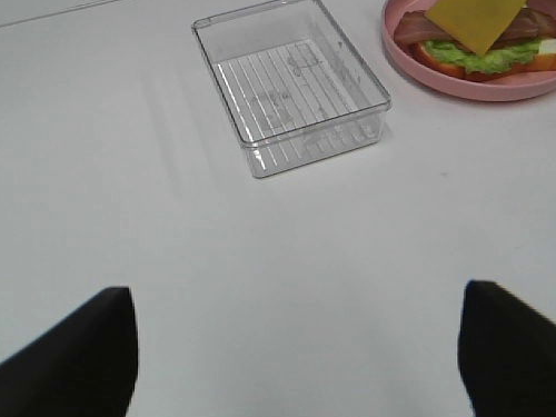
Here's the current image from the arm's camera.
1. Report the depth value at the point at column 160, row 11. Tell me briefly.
The depth is 25.4 inches.
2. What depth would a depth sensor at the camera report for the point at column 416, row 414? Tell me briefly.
Depth: 13.6 inches.
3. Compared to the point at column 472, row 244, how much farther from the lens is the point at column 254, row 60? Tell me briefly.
6.3 inches.
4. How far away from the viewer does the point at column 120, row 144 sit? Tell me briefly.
About 20.2 inches from the camera.
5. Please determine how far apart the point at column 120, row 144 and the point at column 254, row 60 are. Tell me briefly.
Just about 6.6 inches.
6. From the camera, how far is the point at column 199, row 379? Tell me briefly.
About 14.6 inches from the camera.
